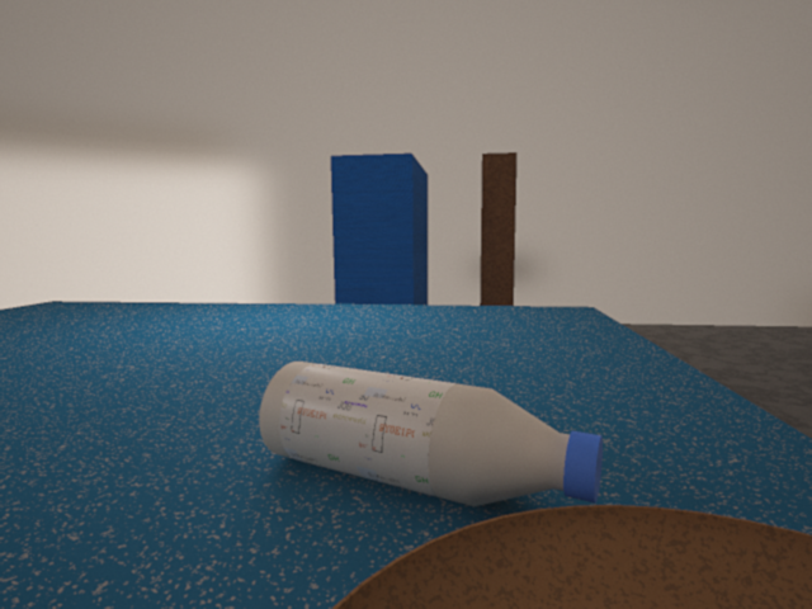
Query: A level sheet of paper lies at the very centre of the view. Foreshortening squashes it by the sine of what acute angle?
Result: 8°
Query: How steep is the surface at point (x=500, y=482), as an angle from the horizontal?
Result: 75°
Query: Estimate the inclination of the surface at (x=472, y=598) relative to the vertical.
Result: 65°
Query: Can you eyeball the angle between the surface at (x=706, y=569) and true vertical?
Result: 64°
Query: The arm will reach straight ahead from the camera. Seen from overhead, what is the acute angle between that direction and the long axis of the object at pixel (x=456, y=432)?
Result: 62°
